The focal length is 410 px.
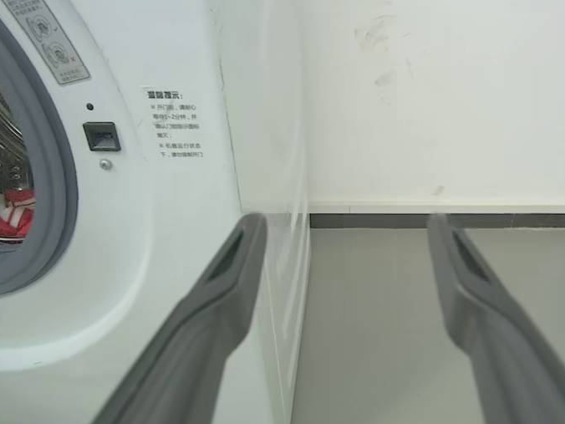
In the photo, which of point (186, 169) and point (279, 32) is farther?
point (279, 32)

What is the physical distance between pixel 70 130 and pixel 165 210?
89 mm

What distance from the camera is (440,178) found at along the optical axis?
910mm

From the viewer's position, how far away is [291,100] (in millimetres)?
583

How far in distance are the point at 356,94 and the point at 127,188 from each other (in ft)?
2.025

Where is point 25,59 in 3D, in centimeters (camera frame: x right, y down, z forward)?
(-17.4, -10.4, 30.1)

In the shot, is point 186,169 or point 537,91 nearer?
point 186,169

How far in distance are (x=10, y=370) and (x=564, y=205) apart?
1042mm

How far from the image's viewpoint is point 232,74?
0.291 m

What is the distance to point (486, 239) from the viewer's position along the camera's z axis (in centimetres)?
92.7

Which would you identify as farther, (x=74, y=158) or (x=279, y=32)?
(x=279, y=32)

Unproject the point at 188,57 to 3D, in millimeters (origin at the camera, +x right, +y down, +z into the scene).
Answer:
(-57, -95, 261)

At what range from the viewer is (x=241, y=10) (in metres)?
0.311

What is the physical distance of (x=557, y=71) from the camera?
0.740 metres

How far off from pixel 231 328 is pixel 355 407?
618 millimetres

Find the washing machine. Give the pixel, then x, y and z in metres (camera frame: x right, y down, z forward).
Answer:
(176, 15), at (-0.062, -0.116, 0.249)

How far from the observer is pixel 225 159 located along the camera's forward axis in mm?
296

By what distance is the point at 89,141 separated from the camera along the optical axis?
1.055ft
